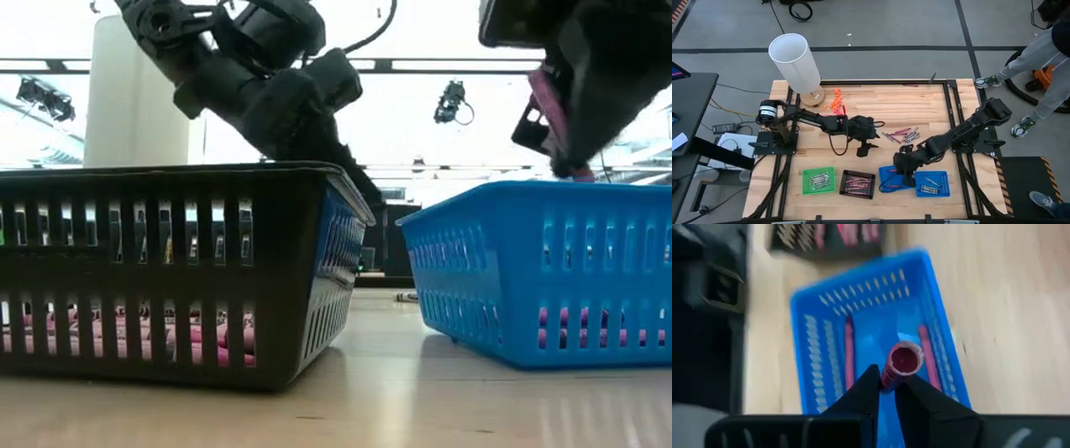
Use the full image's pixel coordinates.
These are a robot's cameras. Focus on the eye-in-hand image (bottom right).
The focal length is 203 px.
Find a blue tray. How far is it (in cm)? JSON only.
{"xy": [827, 317], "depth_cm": 19.5}
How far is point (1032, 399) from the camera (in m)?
0.152
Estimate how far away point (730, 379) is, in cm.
24.5
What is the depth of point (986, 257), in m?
0.177
